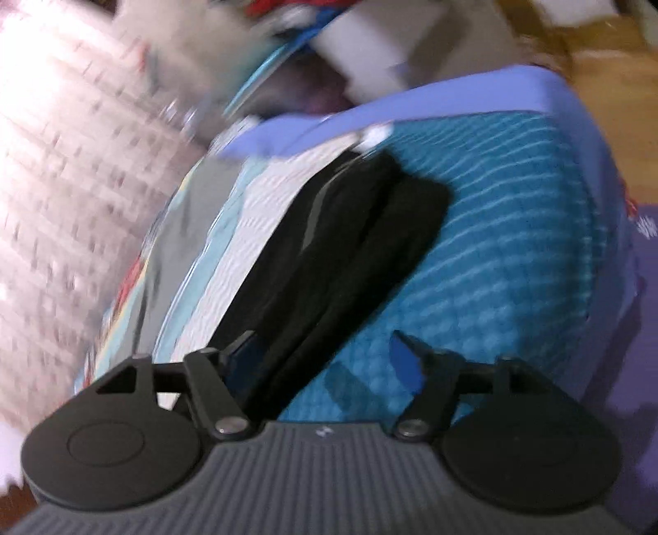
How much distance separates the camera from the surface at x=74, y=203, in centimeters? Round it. about 107 cm
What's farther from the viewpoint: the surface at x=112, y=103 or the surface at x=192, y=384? the surface at x=112, y=103
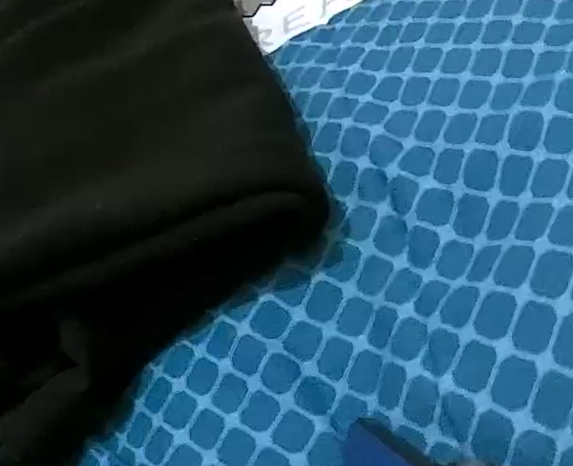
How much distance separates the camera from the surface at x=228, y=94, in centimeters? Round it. about 16 cm
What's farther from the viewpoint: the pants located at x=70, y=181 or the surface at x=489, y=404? the pants located at x=70, y=181
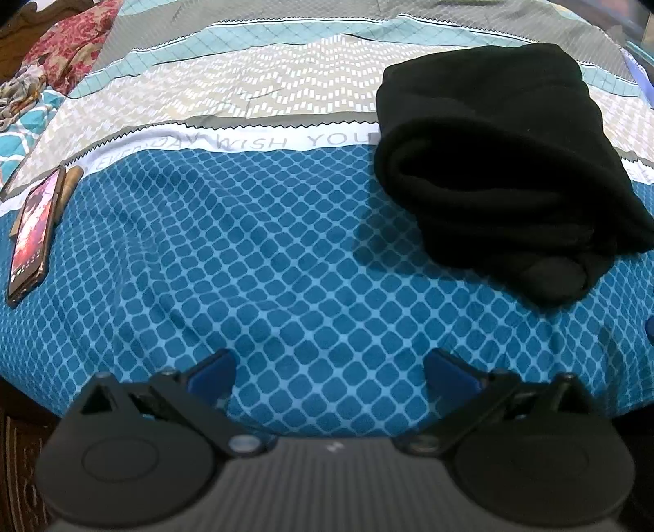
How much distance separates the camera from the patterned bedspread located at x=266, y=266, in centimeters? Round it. about 17 cm
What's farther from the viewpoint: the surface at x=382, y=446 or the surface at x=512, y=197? the surface at x=512, y=197
